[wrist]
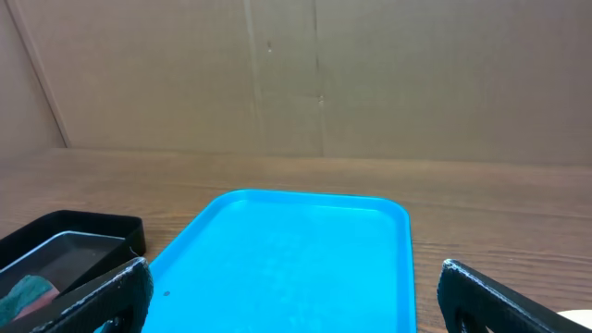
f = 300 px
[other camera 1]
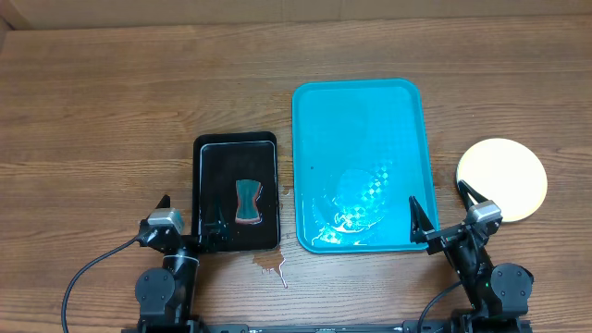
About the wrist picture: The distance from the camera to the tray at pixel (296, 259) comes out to 14 inches.
